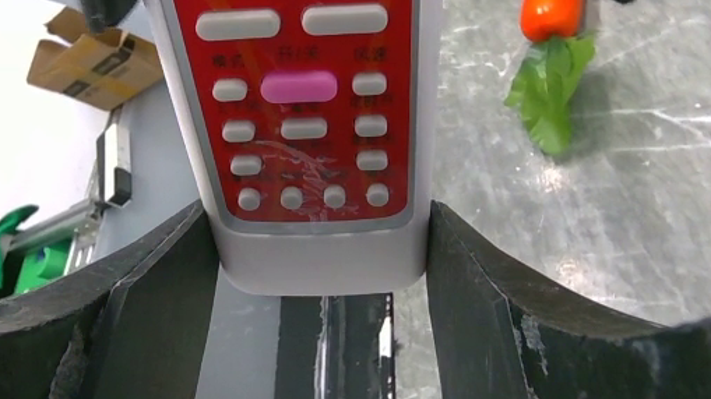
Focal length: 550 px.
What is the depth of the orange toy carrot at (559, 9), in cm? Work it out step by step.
Physical span ≈ 4.7 cm
Opposite edges: (523, 0), (583, 15)
Span in pixels = sqrt((583 - 523)^2 + (15 - 0)^2) = 62 px
Distance from the camera = focal length * physical span / span in pixels = 550 * 4.7 / 62 = 41.7 cm
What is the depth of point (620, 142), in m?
0.383
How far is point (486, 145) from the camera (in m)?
0.452
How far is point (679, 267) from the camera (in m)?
0.327
